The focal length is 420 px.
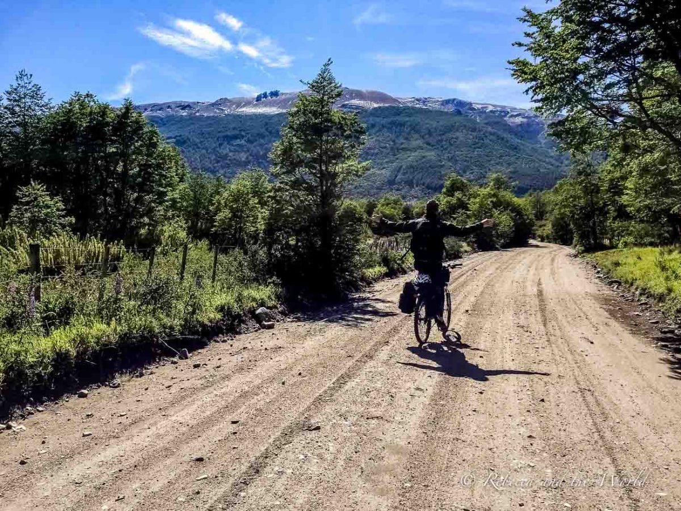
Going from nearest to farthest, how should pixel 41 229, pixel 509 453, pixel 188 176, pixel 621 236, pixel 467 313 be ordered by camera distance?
pixel 509 453
pixel 467 313
pixel 41 229
pixel 621 236
pixel 188 176

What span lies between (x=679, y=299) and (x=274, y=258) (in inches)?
436

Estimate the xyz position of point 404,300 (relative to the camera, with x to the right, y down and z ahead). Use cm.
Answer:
(114, 79, 741)

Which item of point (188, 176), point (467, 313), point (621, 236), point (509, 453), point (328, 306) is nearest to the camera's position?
point (509, 453)

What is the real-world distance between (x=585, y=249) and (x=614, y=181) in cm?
825

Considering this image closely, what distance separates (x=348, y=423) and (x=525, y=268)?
74.5ft

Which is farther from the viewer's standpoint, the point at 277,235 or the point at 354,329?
the point at 277,235

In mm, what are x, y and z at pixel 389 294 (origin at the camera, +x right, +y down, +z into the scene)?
(1666, 1335, 14320)

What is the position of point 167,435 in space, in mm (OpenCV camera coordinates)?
(-1785, 1849, 4293)

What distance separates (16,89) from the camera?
28.2 metres

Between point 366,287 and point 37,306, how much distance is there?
1105 centimetres

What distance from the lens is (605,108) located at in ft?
32.2

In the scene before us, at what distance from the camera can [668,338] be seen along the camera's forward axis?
28.7 feet

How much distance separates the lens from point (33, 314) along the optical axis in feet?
21.2

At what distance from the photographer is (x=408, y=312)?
24.3ft

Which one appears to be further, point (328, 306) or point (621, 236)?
point (621, 236)

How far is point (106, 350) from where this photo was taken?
6418mm

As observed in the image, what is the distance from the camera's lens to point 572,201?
150 feet

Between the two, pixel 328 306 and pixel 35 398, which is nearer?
pixel 35 398

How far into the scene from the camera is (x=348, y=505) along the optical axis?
3117 millimetres

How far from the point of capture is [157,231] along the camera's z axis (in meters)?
27.0

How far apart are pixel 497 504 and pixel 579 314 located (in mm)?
9295

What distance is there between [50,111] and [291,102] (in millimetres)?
23282
